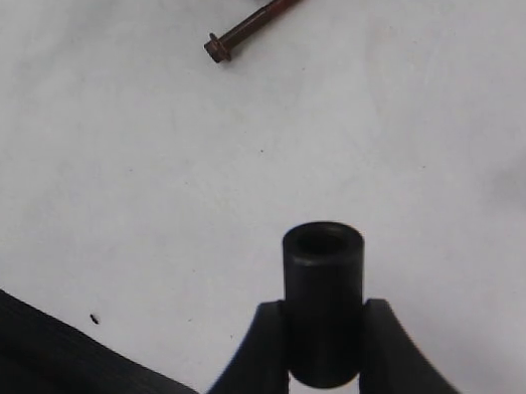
Please work out how wide the sleeve near (x=323, y=266) is. Roughly 1.6 cm
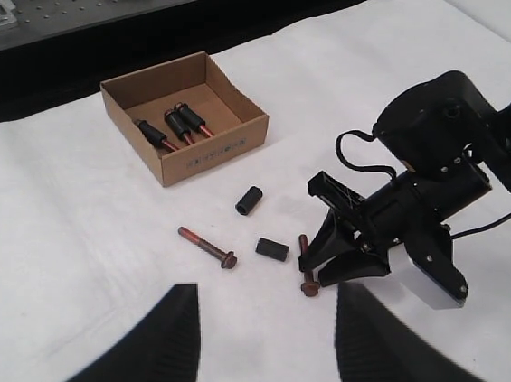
Please work out how wide the cardboard box near (x=213, y=159) is. Roughly 16.1 cm
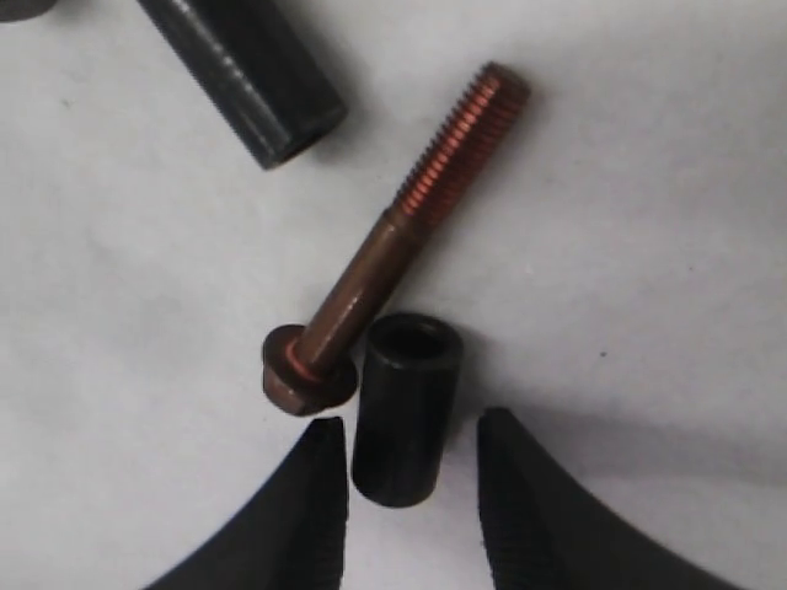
Please work out how wide the black sleeve near (x=406, y=412) is. Roughly 1.6 cm
